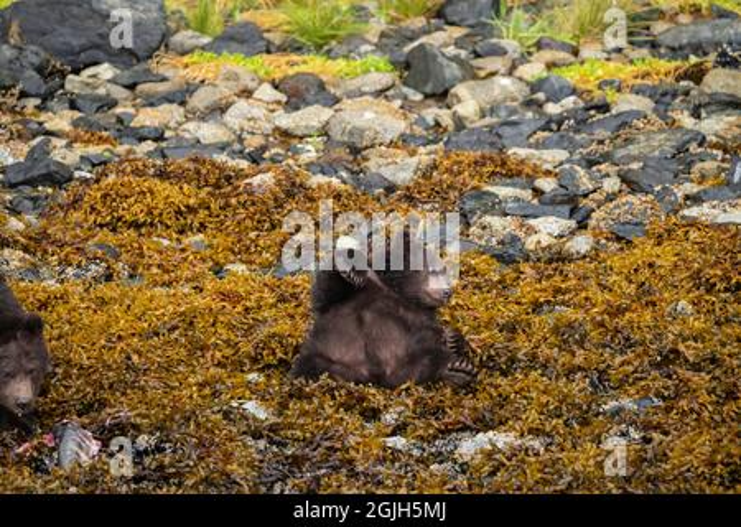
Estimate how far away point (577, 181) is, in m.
9.781
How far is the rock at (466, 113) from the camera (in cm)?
1218.0
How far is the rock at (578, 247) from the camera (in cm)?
834.4
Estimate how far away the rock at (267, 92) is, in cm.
1277.3
